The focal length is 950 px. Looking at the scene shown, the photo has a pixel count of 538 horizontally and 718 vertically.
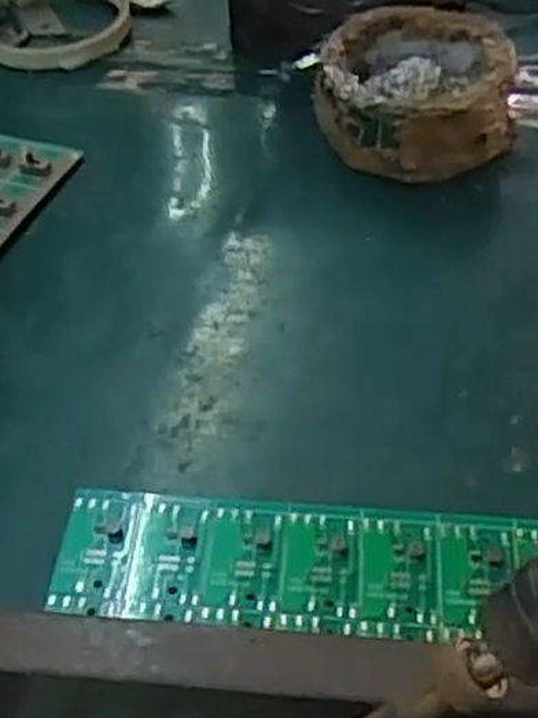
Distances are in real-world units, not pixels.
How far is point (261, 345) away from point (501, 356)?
8.4 centimetres

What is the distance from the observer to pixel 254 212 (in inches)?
15.47

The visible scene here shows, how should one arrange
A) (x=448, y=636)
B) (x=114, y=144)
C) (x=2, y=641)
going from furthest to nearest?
(x=114, y=144) > (x=448, y=636) > (x=2, y=641)

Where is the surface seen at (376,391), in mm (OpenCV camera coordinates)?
(37, 11, 327)

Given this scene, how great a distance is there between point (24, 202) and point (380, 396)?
174 mm

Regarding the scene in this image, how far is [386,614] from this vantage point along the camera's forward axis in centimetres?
25.9

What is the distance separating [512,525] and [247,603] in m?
0.08

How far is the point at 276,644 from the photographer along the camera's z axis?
0.22 metres

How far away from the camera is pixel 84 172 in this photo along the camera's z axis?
1.349 feet

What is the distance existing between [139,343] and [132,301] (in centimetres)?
2.5

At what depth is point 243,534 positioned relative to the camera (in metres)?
0.27

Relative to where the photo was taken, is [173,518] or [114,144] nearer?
[173,518]

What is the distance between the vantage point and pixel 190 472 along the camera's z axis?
30.3 centimetres

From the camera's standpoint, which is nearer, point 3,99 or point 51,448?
point 51,448

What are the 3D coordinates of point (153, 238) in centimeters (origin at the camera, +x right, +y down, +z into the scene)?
(-4.7, -4.9, 38.2)

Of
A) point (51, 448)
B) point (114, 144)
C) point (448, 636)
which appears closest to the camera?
point (448, 636)

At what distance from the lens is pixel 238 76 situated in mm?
463

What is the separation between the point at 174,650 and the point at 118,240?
7.93 inches

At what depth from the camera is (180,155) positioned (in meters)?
0.42

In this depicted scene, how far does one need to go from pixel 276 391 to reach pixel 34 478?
8.4 cm

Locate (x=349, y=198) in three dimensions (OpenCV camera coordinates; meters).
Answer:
(0.034, -0.068, 0.400)

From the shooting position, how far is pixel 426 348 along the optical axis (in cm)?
33.8

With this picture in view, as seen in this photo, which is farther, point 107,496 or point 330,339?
point 330,339
